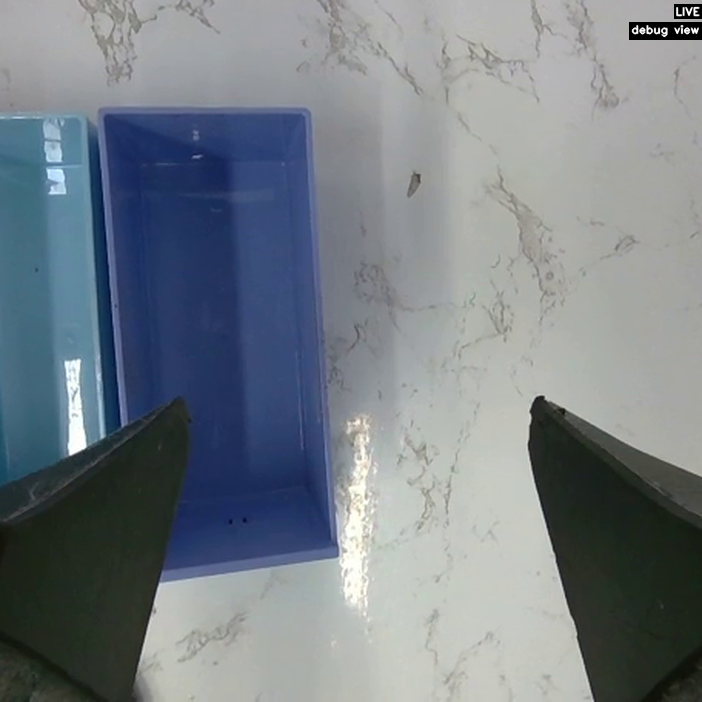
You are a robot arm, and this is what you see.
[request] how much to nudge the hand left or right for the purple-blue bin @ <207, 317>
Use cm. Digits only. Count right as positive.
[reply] -7.2
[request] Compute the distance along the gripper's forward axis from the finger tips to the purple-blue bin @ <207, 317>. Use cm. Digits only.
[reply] 11.1
